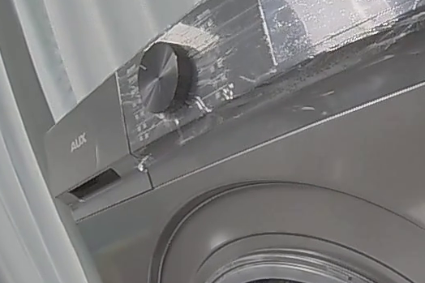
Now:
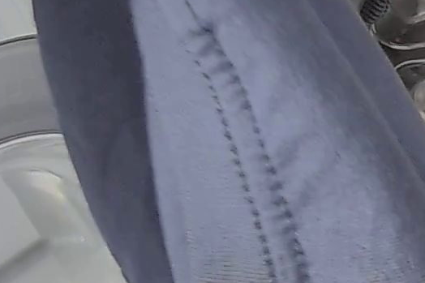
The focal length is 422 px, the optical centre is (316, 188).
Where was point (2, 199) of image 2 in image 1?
out of view
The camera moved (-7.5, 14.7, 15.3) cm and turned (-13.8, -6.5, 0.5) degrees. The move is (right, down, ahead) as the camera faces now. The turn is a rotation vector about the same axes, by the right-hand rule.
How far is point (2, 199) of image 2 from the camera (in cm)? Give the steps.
Match in image 1: out of view, so can't triangulate
Estimated depth: about 29.4 cm
